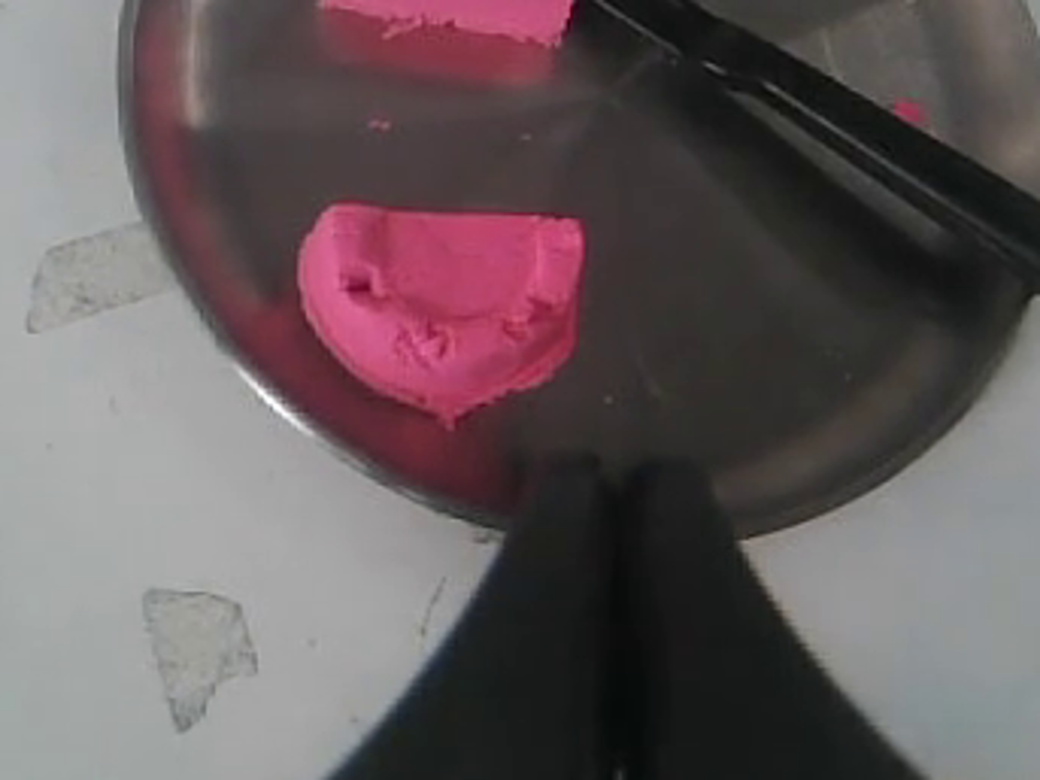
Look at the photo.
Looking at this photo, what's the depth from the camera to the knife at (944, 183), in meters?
0.406 m
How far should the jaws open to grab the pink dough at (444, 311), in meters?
0.066 m
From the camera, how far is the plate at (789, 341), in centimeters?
40.1 cm
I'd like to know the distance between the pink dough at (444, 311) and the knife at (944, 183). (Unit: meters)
0.144 m
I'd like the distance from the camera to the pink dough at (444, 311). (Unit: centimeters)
35.5 cm
